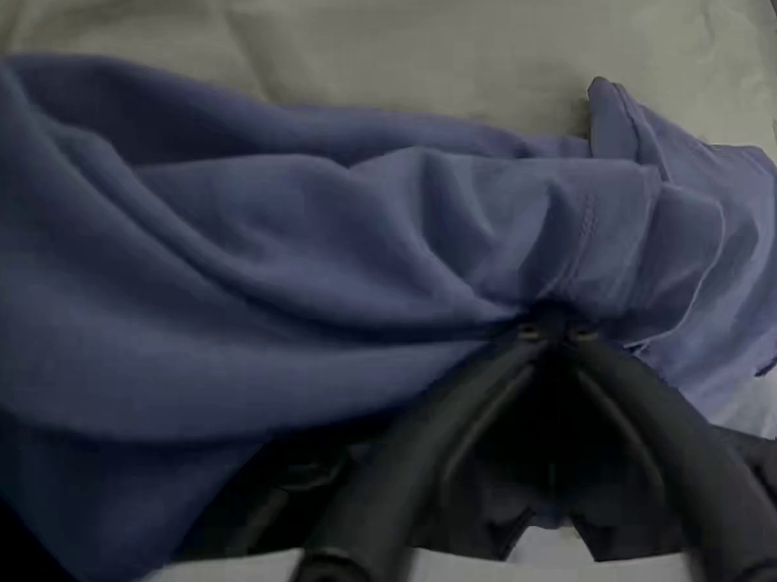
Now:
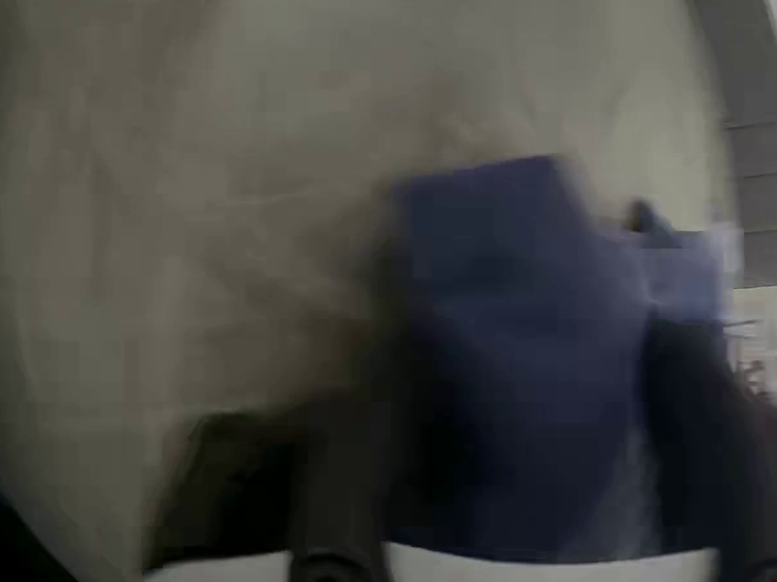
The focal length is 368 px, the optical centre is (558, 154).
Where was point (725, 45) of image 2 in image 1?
out of view
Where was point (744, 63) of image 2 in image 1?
out of view
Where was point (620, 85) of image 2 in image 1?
out of view
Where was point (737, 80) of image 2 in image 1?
out of view
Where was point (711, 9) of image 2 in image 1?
out of view
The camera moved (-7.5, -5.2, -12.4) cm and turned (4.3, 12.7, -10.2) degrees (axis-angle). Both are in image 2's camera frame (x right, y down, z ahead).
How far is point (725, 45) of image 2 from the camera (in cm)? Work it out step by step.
Same point in image 1: out of view, so can't triangulate
Depth by eye ≈ 113.4 cm
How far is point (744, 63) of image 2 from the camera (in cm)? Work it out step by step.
Same point in image 1: out of view, so can't triangulate
Depth by eye ≈ 109.0 cm
